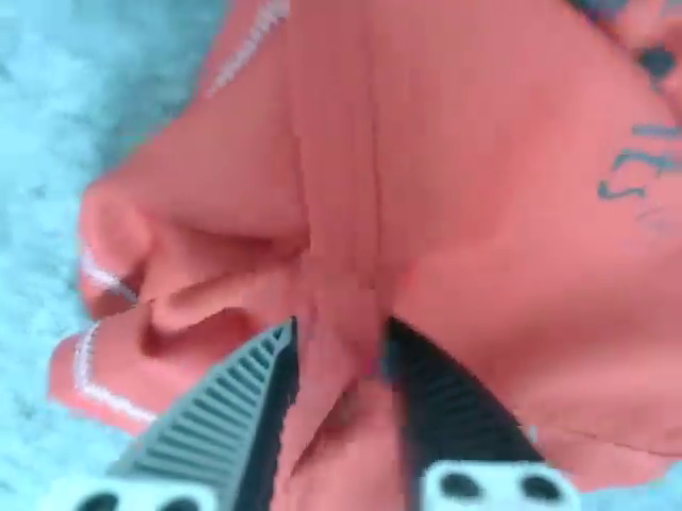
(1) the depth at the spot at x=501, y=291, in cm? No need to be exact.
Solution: 15 cm.
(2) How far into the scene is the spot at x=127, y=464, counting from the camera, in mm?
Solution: 81 mm.
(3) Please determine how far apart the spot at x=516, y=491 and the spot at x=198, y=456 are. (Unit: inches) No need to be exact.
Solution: 2 in.
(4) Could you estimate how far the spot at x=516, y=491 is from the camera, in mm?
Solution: 73 mm.
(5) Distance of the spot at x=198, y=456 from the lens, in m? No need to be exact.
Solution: 0.08 m.
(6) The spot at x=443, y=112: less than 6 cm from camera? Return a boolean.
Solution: False
